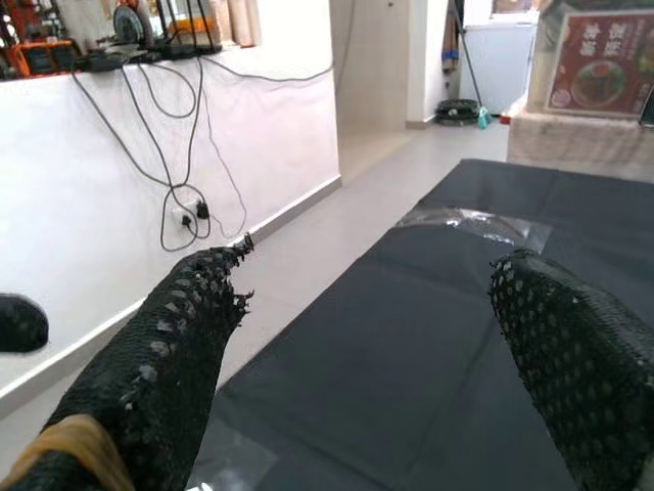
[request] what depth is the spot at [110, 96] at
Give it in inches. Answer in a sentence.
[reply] The depth is 42.8 inches.
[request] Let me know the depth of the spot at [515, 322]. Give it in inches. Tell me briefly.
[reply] Approximately 3.4 inches.
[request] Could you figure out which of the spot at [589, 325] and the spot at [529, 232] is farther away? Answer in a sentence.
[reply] The spot at [529, 232] lies farther out.
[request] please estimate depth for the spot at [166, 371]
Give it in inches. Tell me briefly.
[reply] About 2.4 inches from the camera.
